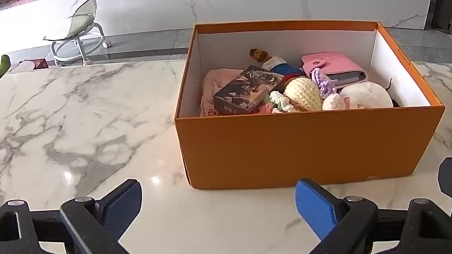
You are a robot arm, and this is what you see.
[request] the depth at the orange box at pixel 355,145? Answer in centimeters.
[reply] 30.9
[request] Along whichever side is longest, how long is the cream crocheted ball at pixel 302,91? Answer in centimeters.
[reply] 4.2
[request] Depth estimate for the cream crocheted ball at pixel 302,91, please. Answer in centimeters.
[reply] 32.2
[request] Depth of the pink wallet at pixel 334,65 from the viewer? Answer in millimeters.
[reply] 413
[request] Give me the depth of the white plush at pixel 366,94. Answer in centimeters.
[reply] 36.3
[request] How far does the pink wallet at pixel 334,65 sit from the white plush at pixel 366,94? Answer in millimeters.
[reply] 72
